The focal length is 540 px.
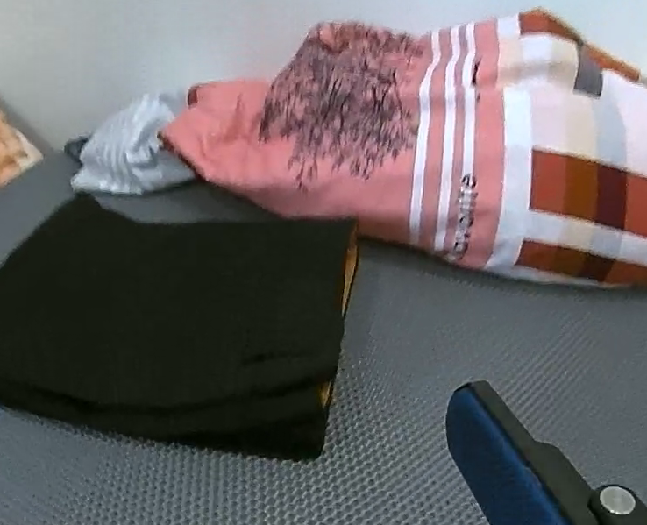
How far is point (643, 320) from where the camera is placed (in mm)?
410

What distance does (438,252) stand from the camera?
46.5cm

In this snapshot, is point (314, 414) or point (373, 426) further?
point (373, 426)

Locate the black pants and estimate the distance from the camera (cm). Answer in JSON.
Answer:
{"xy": [162, 318], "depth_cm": 36.0}

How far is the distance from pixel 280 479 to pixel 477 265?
24.9cm

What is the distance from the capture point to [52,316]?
35.1 centimetres

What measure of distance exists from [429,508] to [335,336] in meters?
0.120

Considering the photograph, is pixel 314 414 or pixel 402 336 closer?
pixel 314 414

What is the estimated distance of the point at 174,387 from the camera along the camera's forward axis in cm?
31.0

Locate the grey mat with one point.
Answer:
(530, 423)

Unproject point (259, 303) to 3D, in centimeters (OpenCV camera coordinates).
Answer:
(-4.3, 2.8, 36.4)

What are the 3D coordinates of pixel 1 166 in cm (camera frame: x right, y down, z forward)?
(-42.0, -12.4, 61.3)

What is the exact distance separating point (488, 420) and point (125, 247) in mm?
385

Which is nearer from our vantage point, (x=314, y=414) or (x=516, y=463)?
(x=516, y=463)

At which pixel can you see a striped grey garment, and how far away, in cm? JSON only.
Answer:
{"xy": [127, 152], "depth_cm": 54.7}

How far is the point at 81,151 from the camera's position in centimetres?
60.2

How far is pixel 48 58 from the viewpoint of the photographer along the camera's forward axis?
677mm

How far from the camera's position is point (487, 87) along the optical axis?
1.442ft

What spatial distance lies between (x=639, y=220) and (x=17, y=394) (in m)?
0.490

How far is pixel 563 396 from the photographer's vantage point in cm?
35.2
